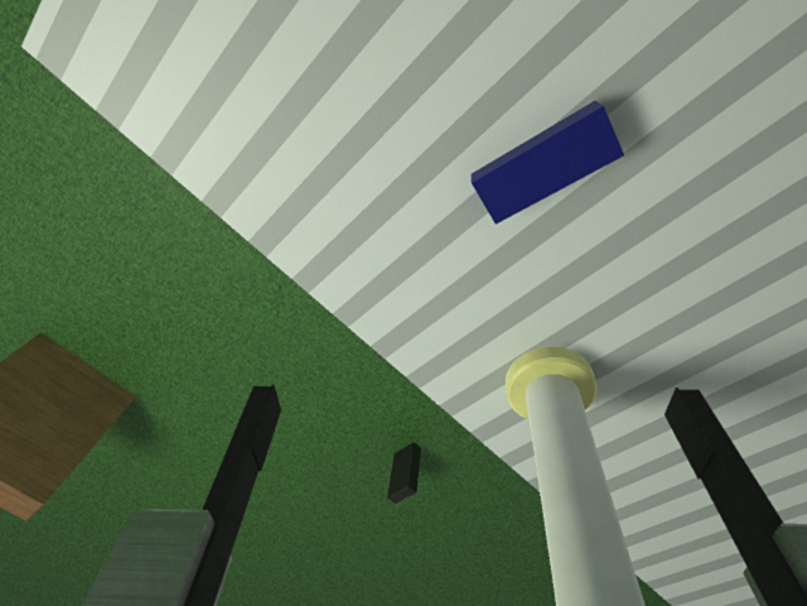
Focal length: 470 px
Relative to my gripper, is the block near 547,162 on the left or the right?
Answer:
right
Am I to the right of point 532,301, meaning I should slide left? (Y/N)
Answer:
N
For alignment with point 687,87, what lateral step should the arm take? Use centimeters. Number only. Positive means right.
Answer:
17.8
If the gripper were to line up with point 387,263, would it shift left or right?
Answer:
left
